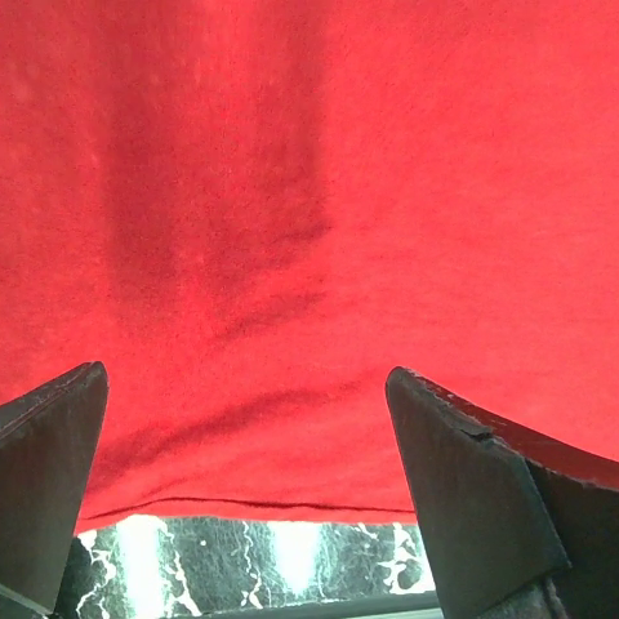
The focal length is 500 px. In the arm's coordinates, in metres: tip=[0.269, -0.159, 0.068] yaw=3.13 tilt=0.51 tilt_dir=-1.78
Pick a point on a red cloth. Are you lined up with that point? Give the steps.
Red cloth: pixel (258, 205)
Where the gripper would land: (232, 312)
Error right in the image ≈ 0.010 m
Error up in the image ≈ 0.043 m
Image right, in the arm's axes = (cos(yaw), sin(yaw)) = (cos(3.13), sin(3.13)) = (-1.000, 0.012)
Image up, in the arm's axes = (-sin(yaw), cos(yaw)) = (-0.012, -1.000)
Move = error right × image right + error up × image up = 0.010 × (-1.000, 0.012) + 0.043 × (-0.012, -1.000) = (-0.011, -0.043) m
New position = tip + move = (0.269, -0.159) + (-0.011, -0.043) = (0.258, -0.202) m
Length of the move = √((-0.011)² + (-0.043)²) = 0.044 m
Lined up (within 0.02 m)? 0.044 ≥ 0.02, so no
